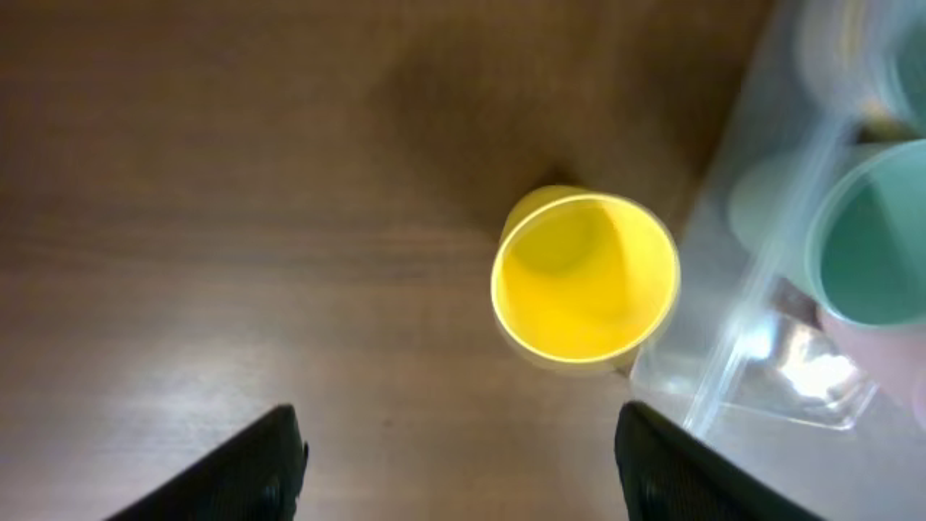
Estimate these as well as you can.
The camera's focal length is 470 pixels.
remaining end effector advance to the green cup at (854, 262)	4.4 inches
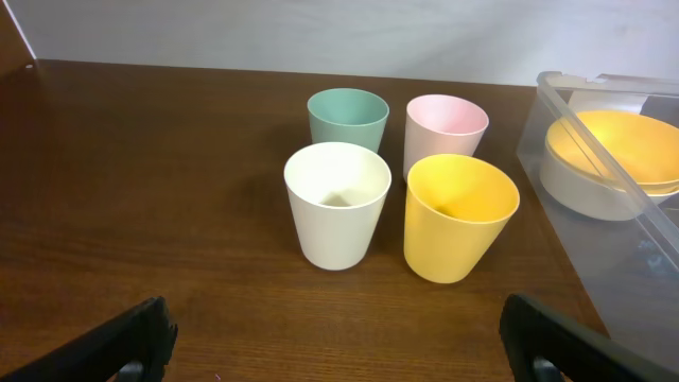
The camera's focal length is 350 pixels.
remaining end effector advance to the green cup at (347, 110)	11.7 inches
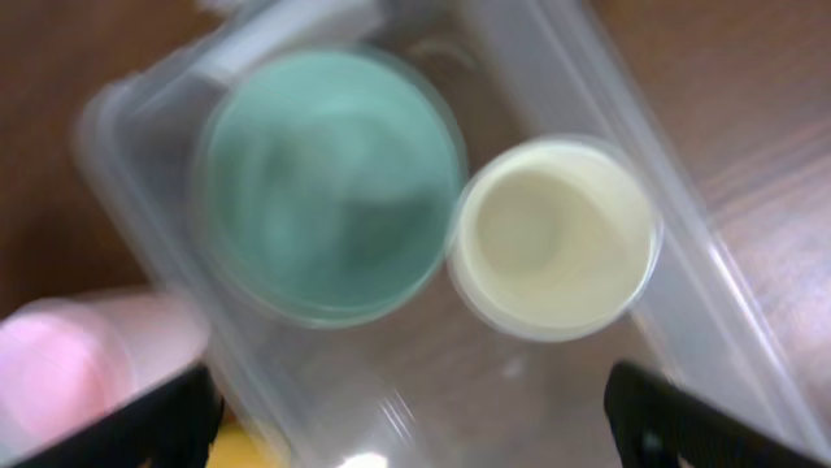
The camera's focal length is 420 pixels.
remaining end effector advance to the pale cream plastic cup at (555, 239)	6.1 inches
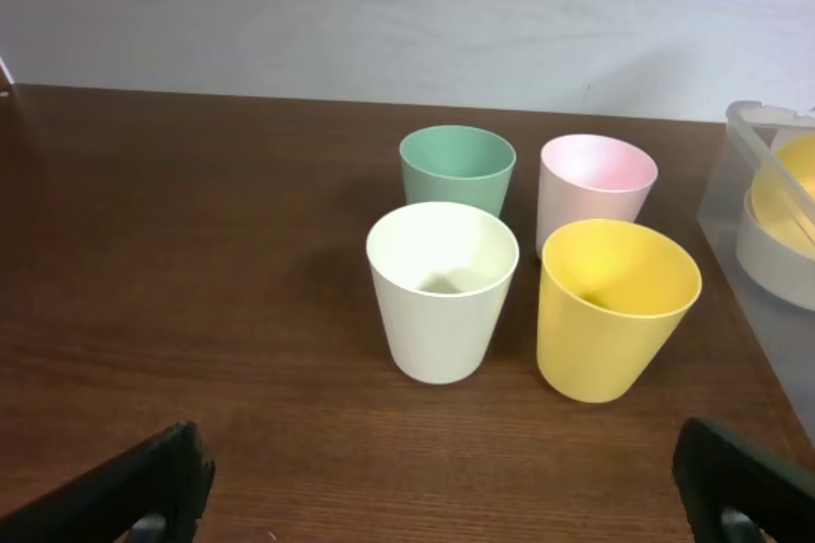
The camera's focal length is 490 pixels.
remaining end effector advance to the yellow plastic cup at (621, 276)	7.3 inches
